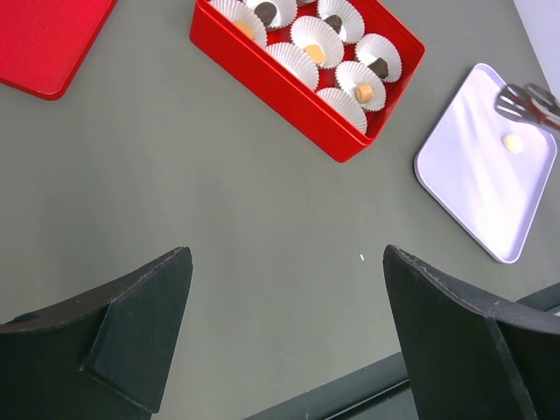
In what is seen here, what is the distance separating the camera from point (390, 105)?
0.423 m

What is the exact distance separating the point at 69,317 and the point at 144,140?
0.306m

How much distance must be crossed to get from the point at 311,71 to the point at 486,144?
333 mm

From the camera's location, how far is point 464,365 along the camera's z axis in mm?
80

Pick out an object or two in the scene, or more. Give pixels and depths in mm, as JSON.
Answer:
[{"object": "chocolate", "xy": [315, 54], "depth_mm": 446}]

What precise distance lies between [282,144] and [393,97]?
6.22 inches

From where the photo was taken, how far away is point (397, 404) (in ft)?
1.259

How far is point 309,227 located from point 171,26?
0.282 meters

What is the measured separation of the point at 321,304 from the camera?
0.379m

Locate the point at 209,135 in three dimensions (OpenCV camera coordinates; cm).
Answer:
(-8.3, -8.3, 37.7)

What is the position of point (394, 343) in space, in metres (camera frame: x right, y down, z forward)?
(0.130, 0.157, 0.402)

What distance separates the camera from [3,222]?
28.6 centimetres

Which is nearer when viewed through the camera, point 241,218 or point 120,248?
point 120,248

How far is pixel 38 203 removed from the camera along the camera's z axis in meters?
0.300

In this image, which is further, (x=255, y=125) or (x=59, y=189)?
(x=255, y=125)

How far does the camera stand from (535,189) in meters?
0.573

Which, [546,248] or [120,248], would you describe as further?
[546,248]

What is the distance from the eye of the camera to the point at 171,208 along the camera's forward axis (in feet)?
1.123
